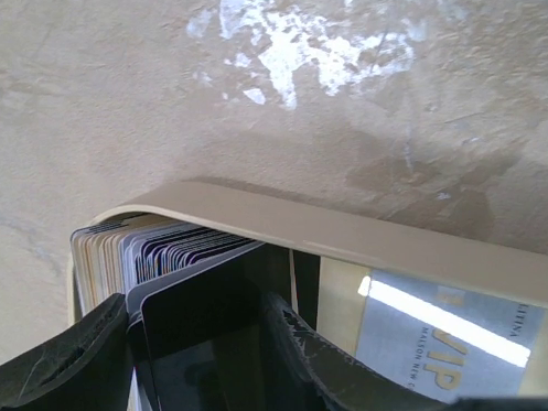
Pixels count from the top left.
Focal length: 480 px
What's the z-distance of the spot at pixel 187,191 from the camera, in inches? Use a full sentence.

The distance from the camera to the spot at pixel 187,191 is 7.0 inches.

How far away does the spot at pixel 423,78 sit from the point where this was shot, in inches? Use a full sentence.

The spot at pixel 423,78 sits 6.1 inches from the camera.

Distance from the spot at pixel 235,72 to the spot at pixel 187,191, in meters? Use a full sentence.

Taking depth into account, the spot at pixel 187,191 and the spot at pixel 235,72 are 0.047 meters apart.

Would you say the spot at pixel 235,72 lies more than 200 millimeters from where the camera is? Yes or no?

no

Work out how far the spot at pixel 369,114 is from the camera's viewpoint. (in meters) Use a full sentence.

From the lens, the spot at pixel 369,114 is about 0.162 meters away.

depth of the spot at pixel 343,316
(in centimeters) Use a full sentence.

The distance between the lens and the spot at pixel 343,316 is 16.8 centimeters.

